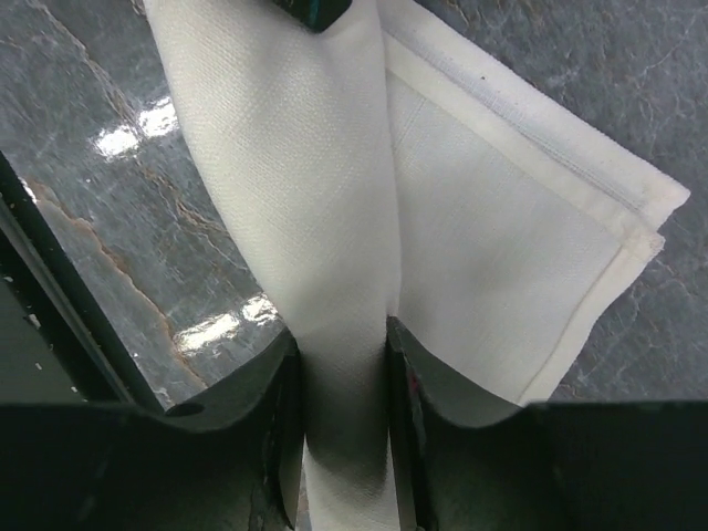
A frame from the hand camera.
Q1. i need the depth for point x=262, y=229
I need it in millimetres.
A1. 110 millimetres

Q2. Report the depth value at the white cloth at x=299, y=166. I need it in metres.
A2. 0.109 metres

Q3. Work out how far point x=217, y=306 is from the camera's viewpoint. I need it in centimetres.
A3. 15.7 centimetres

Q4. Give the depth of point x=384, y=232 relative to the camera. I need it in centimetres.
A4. 12.4 centimetres

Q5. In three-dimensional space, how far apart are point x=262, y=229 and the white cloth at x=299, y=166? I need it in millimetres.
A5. 18 millimetres

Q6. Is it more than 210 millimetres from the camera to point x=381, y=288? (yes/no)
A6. No

